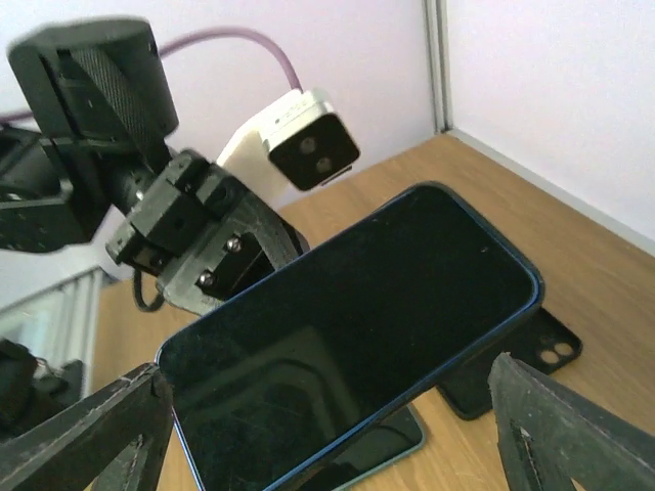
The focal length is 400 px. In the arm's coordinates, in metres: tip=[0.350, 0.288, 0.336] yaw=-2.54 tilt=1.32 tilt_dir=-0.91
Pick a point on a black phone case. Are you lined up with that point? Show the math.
Black phone case: pixel (537, 338)
Where the gripper would land if it went straight down: below the picture
Gap right in the picture ≈ 0.155 m
Gap up in the picture ≈ 0.206 m
Picture right, in the arm's axes = (cos(yaw), sin(yaw)) = (cos(-2.54), sin(-2.54)) = (-0.824, -0.566)
Picture up, in the arm's axes = (-sin(yaw), cos(yaw)) = (0.566, -0.824)
Move = gap right · picture right + gap up · picture up = 0.155 · (-0.824, -0.566) + 0.206 · (0.566, -0.824) = (-0.011, -0.257) m
New position = tip + move = (0.350, 0.288) + (-0.011, -0.257) = (0.339, 0.031) m
Length of the move = √((-0.011)² + (-0.257)²) = 0.257 m
Lined up (within 0.02 m)? 0.257 ≥ 0.02, so no
